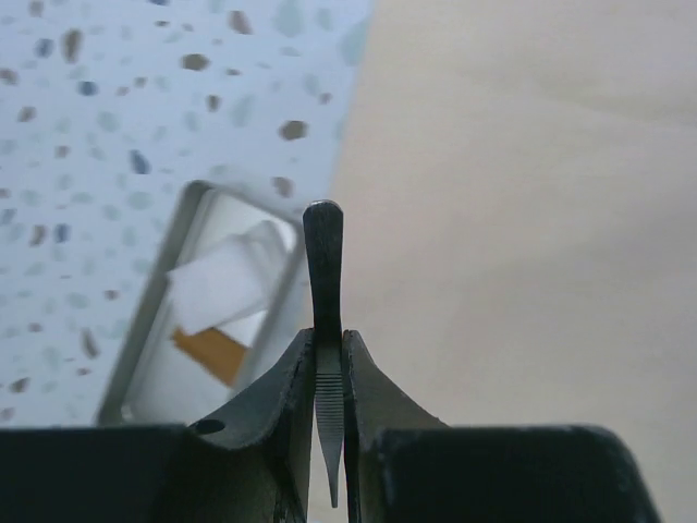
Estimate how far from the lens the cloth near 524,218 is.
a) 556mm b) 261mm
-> b) 261mm
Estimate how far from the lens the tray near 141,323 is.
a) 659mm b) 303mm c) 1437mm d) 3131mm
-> b) 303mm
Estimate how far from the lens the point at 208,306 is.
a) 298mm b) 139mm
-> a) 298mm
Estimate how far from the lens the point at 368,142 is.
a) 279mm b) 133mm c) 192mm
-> a) 279mm
